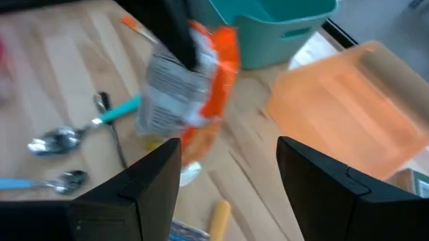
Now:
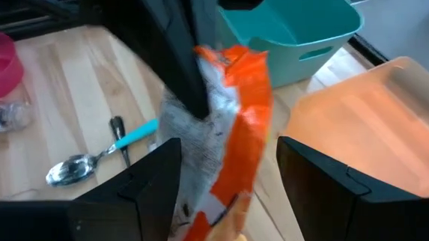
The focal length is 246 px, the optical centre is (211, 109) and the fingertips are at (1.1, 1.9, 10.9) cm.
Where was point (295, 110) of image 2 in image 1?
[275, 86]
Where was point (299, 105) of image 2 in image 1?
[278, 81]
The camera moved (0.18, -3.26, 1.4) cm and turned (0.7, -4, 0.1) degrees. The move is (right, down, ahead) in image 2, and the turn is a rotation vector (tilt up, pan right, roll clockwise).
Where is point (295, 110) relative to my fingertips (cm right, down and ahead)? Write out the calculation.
In image 1: (275, 86)
Lens distortion: small
Without the rotation = (275, 86) rotated by (-0.7, 4, -0.1) degrees = (294, 88)
Disparity in y = 88 - 110 = -22 px
Pixels from centre = 88 - 109 = -21 px
Depth = (focal length * move down - pixels from centre * move ahead) / disparity = (246 * (-3.26) - (-21) * 1.4) / (-22) = (-801.96 - (-29.4)) / (-22) = -772.56 / (-22) = 35.1 cm
Right of the camera = (x - centre x) * depth / focal length = (295 - 211) * 35.1 / 246 = 12.0 cm
Down from the camera = (y - centre y) * depth / focal length = (110 - 109) * 35.1 / 246 = 0.1 cm
Offset = (right, down, depth) - fingertips = (12.0, 0.1, 35.1) - (1.1, 1.9, 10.9) = (10.9, -1.8, 24.2) cm
If I closed now, would that point be between the fingertips? no
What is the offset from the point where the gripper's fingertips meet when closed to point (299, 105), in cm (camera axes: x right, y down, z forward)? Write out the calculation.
In image 1: (278, 81)
Lens distortion: small
Without the rotation = (278, 81) rotated by (-0.7, 4, -0.1) degrees = (297, 83)
Disparity in y = 83 - 105 = -22 px
Pixels from centre = 83 - 109 = -26 px
Depth = (focal length * move down - pixels from centre * move ahead) / disparity = (246 * (-3.26) - (-26) * 1.4) / (-22) = (-801.96 - (-36.4)) / (-22) = -765.56 / (-22) = 34.8 cm
Right of the camera = (x - centre x) * depth / focal length = (299 - 211) * 34.8 / 246 = 12.4 cm
Down from the camera = (y - centre y) * depth / focal length = (105 - 109) * 34.8 / 246 = -0.6 cm
Offset = (right, down, depth) - fingertips = (12.4, -0.6, 34.8) - (1.1, 1.9, 10.9) = (11.3, -2.5, 23.9) cm
If I closed now, would that point be between the fingertips? no
